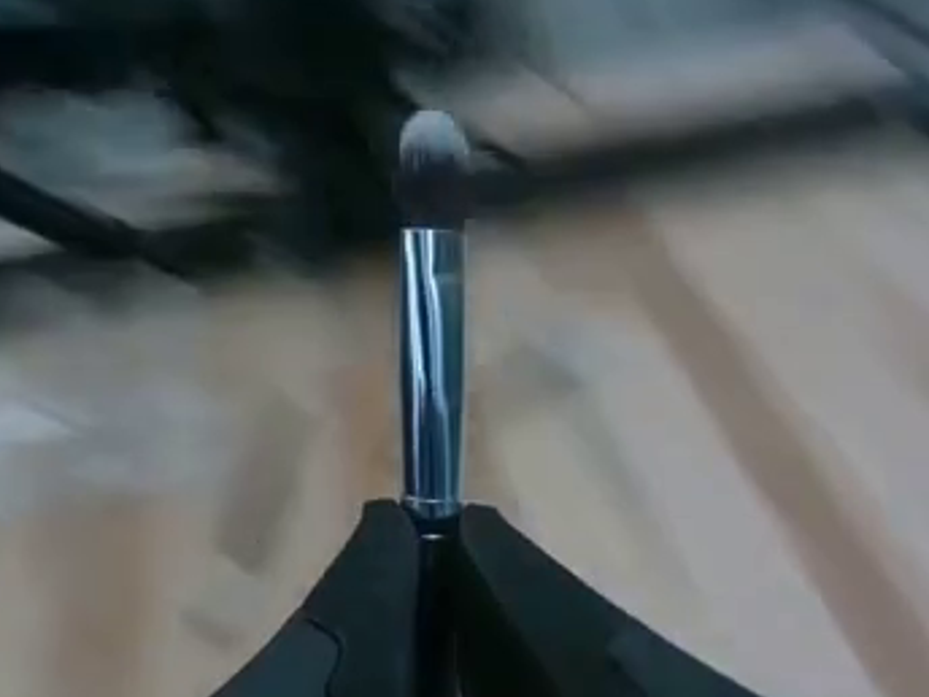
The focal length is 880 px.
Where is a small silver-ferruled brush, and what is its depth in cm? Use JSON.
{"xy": [433, 179], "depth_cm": 10.1}
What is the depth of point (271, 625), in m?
0.36
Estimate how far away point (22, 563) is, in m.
0.40
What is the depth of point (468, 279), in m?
0.52
